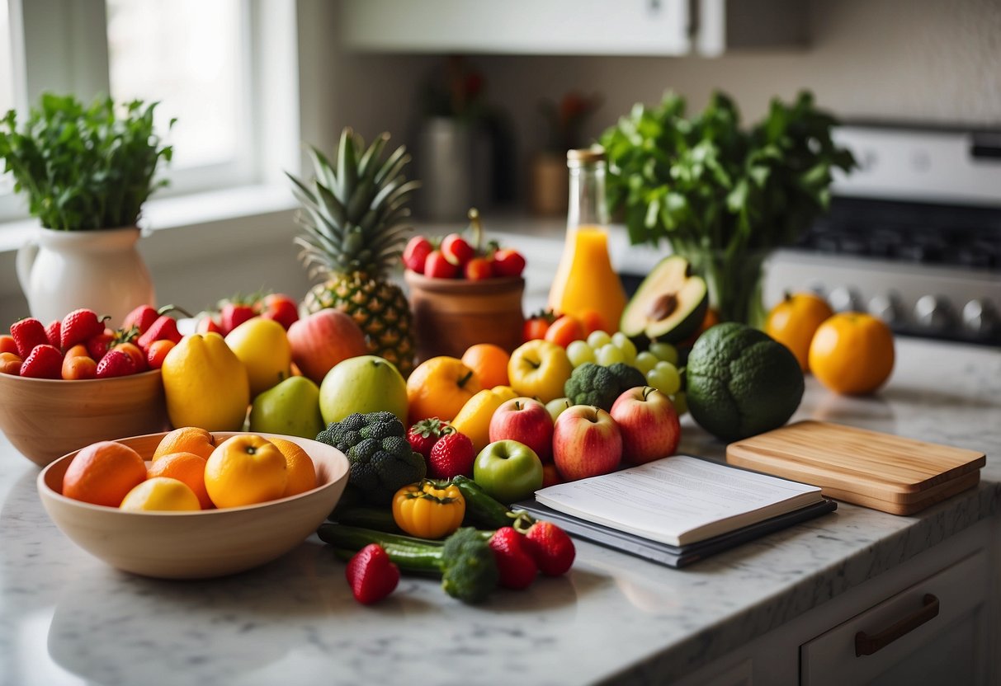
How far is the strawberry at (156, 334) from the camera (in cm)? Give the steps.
Endpoints: (137, 343), (180, 334)
True size ≈ 5.6 cm
Apparent size = √((180 − 137)² + (343 − 334)²) = 44 px
Focal length ≈ 1080 px
Distance = focal length × true size / apparent size = 1080 × 5.6 / 44 = 137.5 cm
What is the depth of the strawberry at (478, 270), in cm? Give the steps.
Endpoints: (463, 271), (492, 271)
True size ≈ 4.3 cm
Apparent size = 492 − 463 = 29 px
Distance = focal length × true size / apparent size = 1080 × 4.3 / 29 = 160.1 cm
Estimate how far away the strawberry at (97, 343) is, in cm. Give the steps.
Endpoints: (89, 355), (112, 335)
True size ≈ 3.8 cm
Apparent size = √((112 − 89)² + (355 − 335)²) = 30 px
Distance = focal length × true size / apparent size = 1080 × 3.8 / 30 = 136.8 cm
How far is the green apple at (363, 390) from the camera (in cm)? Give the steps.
Endpoints: (319, 390), (407, 390)
True size ≈ 10.6 cm
Apparent size = 407 − 319 = 88 px
Distance = focal length × true size / apparent size = 1080 × 10.6 / 88 = 130.1 cm
